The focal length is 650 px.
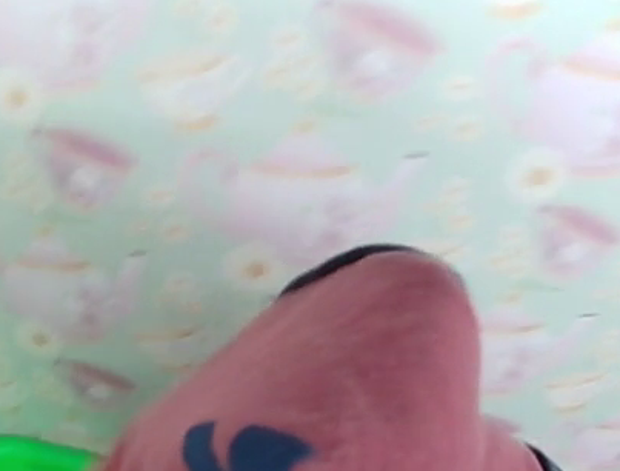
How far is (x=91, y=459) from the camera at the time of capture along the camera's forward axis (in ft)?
1.780

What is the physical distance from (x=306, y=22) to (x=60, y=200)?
0.197 m

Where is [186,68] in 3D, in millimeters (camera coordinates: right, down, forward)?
(-70, -93, 352)

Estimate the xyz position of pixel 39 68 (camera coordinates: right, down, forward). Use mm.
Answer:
(-162, -98, 351)

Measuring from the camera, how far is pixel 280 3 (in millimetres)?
331

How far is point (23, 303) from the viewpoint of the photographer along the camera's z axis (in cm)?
45.2

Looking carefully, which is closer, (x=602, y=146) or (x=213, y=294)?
(x=602, y=146)

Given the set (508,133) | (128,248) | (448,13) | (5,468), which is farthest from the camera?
(5,468)

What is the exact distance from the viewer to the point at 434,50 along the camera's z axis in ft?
1.123

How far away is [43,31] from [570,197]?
33.8cm

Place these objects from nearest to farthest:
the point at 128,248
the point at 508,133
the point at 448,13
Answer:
1. the point at 448,13
2. the point at 508,133
3. the point at 128,248

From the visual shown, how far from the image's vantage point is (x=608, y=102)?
1.160 ft

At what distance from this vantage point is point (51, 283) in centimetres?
44.0

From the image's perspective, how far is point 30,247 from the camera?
1.387ft

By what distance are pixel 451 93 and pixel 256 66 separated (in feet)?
0.364

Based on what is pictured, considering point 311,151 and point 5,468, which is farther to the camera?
point 5,468

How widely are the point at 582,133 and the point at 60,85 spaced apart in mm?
314

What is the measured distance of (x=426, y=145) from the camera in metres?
0.376

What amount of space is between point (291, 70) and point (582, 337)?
0.295m

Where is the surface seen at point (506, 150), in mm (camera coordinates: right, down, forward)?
(117, -51, 375)

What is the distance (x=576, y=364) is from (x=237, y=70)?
338mm

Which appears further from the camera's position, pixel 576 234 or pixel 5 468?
pixel 5 468

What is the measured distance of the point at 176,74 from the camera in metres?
0.354
